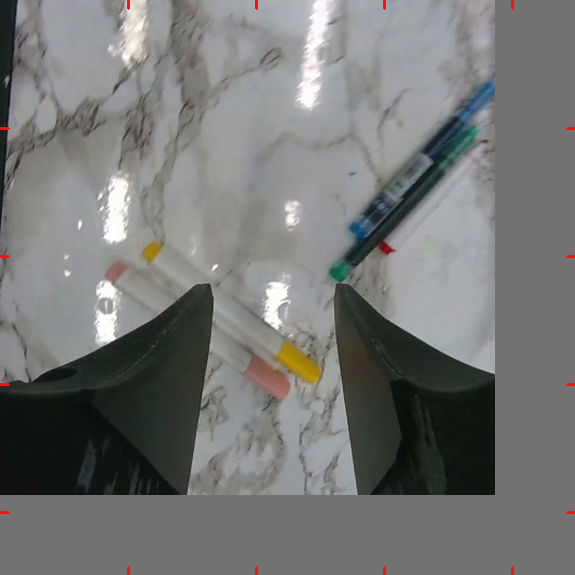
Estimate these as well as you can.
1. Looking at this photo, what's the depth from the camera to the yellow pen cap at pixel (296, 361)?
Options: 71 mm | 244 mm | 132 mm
244 mm
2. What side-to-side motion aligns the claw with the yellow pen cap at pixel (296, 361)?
Right 10 mm
